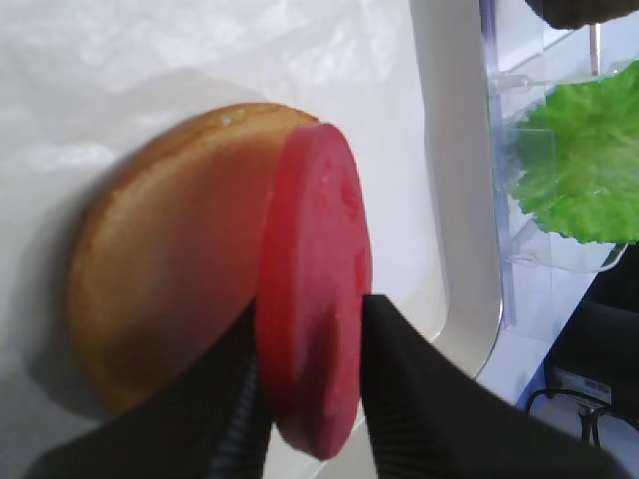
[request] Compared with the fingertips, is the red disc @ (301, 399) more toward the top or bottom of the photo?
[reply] bottom
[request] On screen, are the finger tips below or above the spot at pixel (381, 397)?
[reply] above
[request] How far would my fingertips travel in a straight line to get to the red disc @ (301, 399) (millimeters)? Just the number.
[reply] 35
